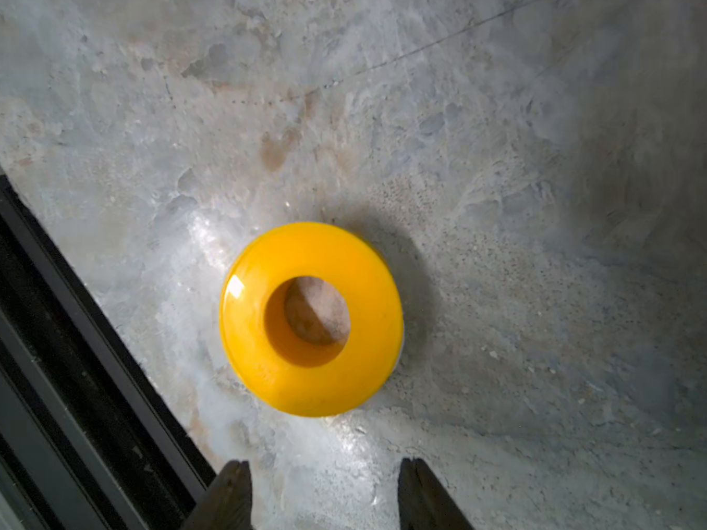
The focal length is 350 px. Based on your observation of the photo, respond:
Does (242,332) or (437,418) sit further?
(437,418)

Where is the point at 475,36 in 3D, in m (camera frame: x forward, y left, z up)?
(0.122, -0.038, 0.069)

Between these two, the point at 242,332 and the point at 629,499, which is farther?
the point at 629,499

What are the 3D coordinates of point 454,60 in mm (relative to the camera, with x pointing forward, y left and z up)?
(122, -32, 62)

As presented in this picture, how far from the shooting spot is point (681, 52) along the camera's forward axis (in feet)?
0.39

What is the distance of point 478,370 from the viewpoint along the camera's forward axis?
0.13 meters

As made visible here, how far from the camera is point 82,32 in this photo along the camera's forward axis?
0.416ft

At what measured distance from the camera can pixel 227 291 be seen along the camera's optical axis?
0.356 ft

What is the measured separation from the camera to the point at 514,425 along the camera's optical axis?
13.0cm

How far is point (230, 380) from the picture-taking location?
0.441ft

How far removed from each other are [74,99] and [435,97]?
0.14m

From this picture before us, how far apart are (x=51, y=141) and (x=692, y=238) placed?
0.23 m

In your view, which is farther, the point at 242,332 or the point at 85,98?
the point at 85,98

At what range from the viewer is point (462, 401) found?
130mm

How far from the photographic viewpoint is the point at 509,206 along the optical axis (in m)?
0.12

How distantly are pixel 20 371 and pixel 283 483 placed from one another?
12.6 cm

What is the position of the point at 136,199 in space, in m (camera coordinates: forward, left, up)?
(0.131, 0.086, 0.024)

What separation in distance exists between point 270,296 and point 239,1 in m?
0.10

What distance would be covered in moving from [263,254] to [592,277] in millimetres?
108

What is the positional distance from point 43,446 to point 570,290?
0.22 meters

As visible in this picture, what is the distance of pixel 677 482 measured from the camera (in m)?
0.13
